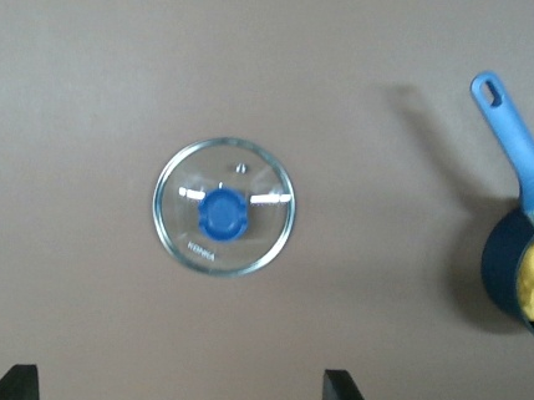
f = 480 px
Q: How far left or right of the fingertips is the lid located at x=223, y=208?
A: Around 2.3 centimetres to the right.
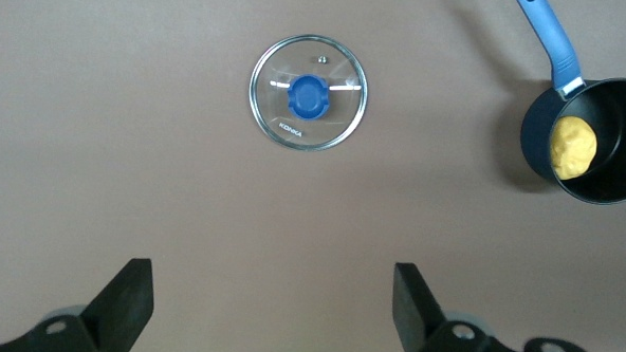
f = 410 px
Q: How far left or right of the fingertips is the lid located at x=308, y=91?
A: Around 2.1 centimetres to the right.
